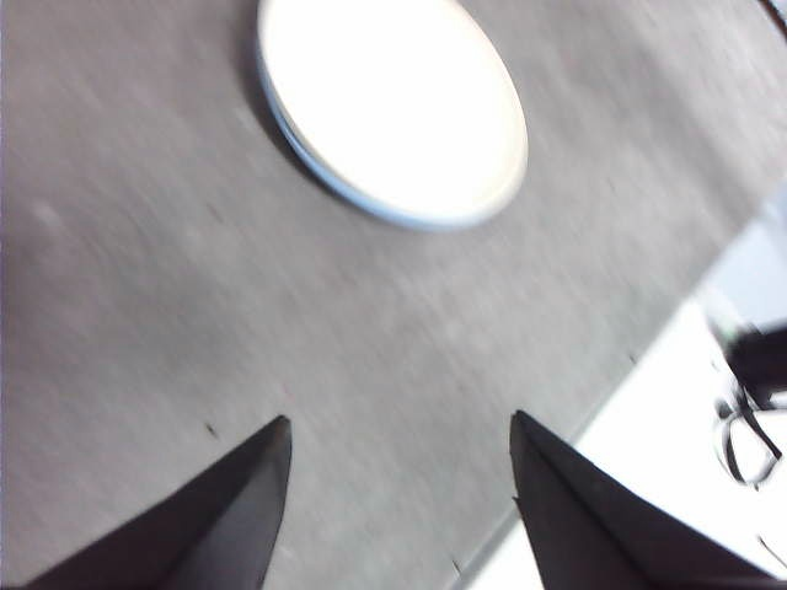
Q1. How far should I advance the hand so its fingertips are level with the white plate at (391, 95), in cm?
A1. 32.8 cm.

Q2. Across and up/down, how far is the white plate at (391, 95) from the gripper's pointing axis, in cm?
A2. Left by 0.9 cm, up by 6.5 cm.

